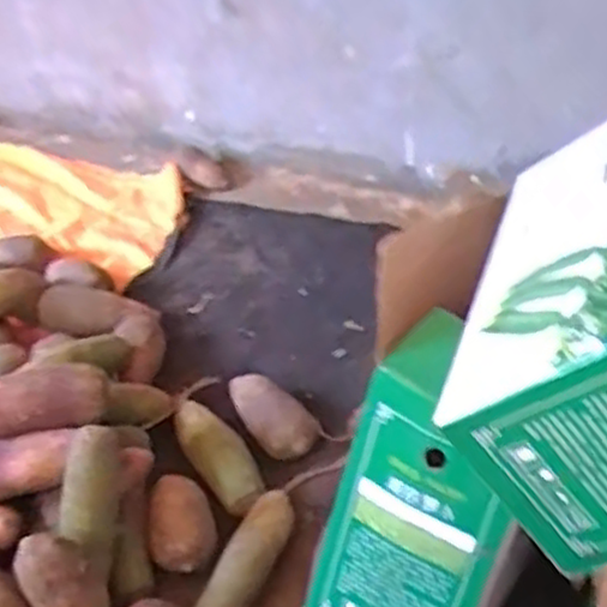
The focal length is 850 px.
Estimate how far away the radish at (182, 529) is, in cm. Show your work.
Opposite edges: (182, 475), (182, 573)
True span ≈ 11.2 cm
Apparent span = 573 − 475 = 98 px
Depth = focal length × true span / apparent span = 850 × 11.2 / 98 = 97.1 cm
